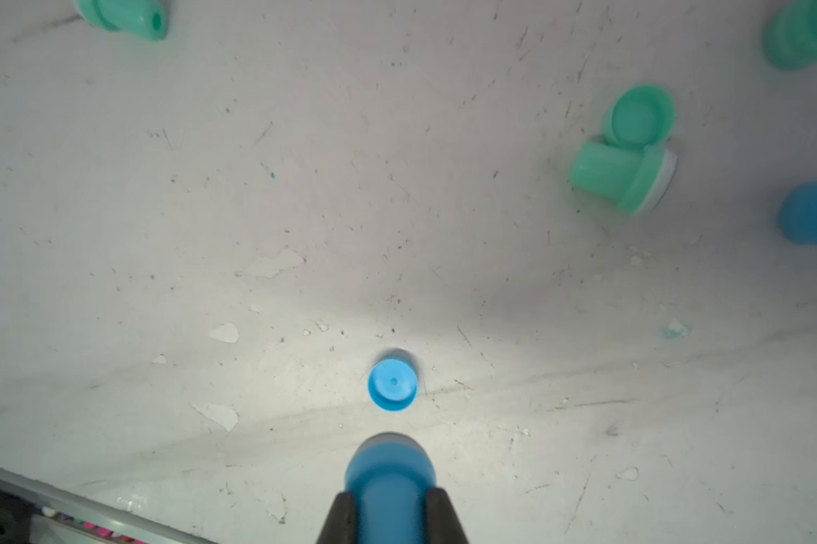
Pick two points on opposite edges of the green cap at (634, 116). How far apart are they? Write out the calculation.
True size ≈ 2.9 cm
Edge pixels: (604, 116), (675, 116)
Size in the image = 675 - 604 = 71 px
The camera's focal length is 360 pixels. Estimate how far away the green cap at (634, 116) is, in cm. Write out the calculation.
Distance from the camera = focal length × true size / size in the image = 360 × 2.9 / 71 = 14.7 cm
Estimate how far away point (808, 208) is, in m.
0.147
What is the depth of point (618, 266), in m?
0.170
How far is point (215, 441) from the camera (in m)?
0.212
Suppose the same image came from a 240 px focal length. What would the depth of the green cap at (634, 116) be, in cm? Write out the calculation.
Distance from the camera = focal length × true size / size in the image = 240 × 2.9 / 71 = 9.8 cm
